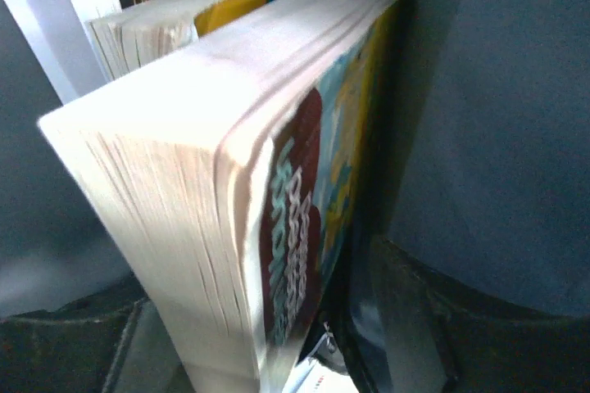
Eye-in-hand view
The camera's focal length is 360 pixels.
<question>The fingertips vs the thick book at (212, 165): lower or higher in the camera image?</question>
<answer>lower</answer>
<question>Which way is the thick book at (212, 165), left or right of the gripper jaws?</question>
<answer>left</answer>
